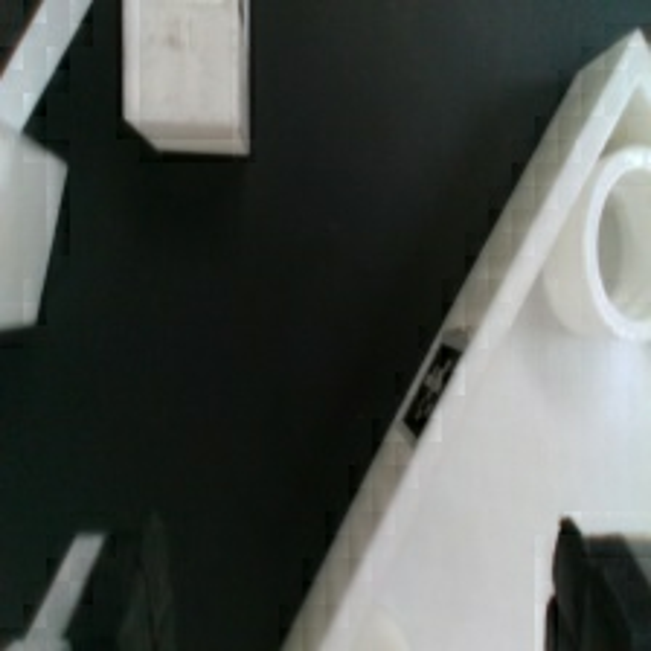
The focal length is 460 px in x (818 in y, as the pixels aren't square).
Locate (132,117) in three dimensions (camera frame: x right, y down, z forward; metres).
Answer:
(-0.052, -0.030, 0.122)

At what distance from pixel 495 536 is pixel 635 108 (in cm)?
8.9

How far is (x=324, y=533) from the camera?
0.519ft

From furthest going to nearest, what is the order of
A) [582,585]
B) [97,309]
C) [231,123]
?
1. [97,309]
2. [231,123]
3. [582,585]

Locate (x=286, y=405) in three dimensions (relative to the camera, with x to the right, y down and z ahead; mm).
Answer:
(-15, 16, 157)

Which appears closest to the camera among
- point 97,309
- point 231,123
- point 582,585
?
point 582,585

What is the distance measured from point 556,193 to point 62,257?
154 millimetres

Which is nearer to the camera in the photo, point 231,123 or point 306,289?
point 231,123

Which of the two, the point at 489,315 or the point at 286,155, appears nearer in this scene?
the point at 489,315

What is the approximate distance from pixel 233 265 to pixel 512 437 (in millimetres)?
102

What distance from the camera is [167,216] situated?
0.502ft

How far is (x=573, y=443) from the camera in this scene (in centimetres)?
16.3

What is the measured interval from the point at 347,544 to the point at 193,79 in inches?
3.53

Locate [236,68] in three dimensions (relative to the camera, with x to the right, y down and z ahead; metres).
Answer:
(-0.025, -0.038, 0.123)

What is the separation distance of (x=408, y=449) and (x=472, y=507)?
0.124 ft

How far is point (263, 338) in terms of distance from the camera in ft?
0.51

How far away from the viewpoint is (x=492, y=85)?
0.520ft

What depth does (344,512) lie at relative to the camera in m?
0.16

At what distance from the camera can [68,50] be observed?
0.15m

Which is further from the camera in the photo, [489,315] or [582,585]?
[489,315]

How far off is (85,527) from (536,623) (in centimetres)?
15.6

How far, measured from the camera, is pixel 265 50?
154 mm

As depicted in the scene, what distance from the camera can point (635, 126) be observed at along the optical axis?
0.14 m
